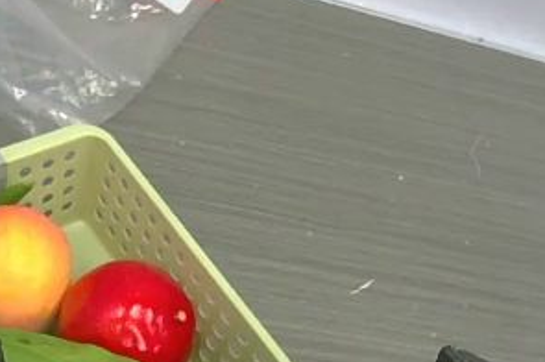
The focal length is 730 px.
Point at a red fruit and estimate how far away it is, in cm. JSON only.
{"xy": [128, 309], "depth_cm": 38.1}
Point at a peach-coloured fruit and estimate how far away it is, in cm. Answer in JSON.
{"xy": [4, 259], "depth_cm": 38.6}
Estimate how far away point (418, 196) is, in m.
0.595
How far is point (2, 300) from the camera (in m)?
0.385
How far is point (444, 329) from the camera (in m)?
0.528
